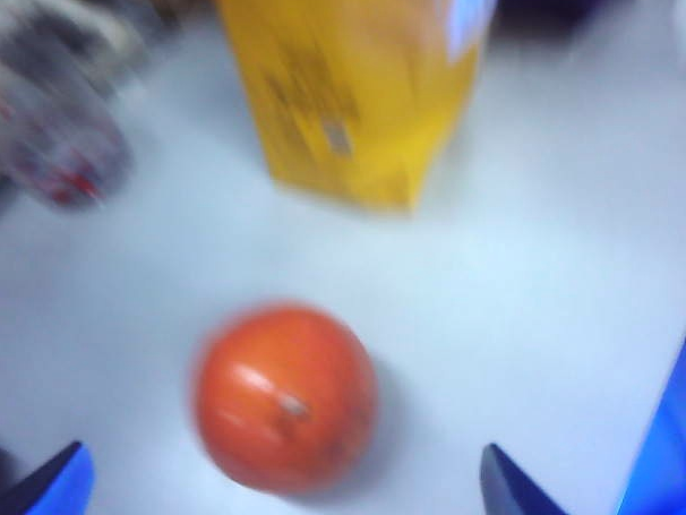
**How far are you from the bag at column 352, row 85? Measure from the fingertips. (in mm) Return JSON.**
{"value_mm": 169}

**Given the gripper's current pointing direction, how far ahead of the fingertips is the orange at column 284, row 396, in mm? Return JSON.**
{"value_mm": 69}

